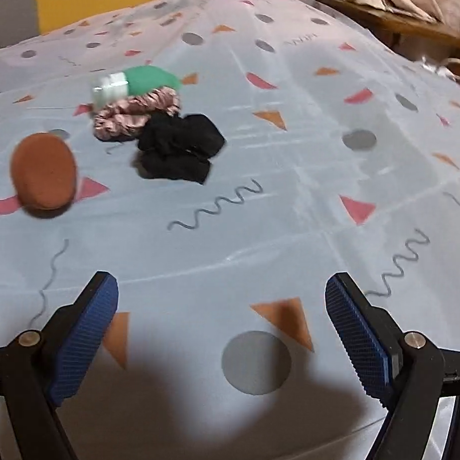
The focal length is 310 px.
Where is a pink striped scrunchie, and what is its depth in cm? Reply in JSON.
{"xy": [124, 117], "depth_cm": 24.2}
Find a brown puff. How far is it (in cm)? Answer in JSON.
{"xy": [43, 163], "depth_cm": 17.8}
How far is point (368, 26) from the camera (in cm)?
70.4
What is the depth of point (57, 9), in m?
0.702
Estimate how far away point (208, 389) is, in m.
0.113
